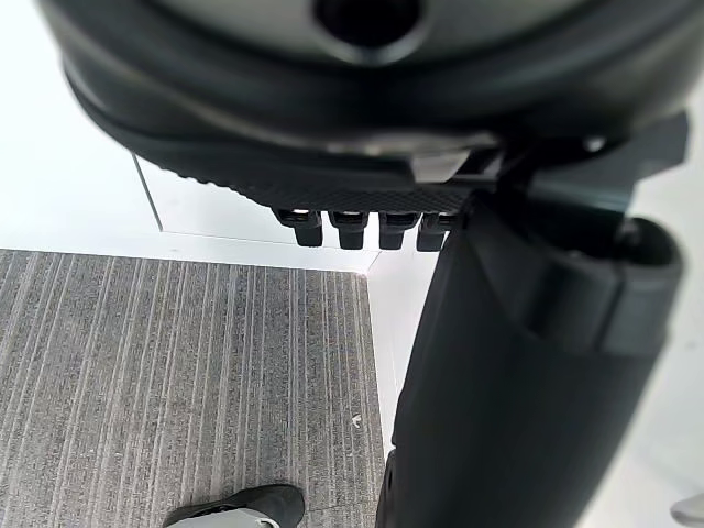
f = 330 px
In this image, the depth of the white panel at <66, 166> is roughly 16.4 inches.
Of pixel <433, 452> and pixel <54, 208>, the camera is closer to pixel <433, 452>.
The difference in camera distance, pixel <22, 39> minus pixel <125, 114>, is 8.9 inches.
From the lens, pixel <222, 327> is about 23.9 inches away.
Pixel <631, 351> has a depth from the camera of 1.8 inches.
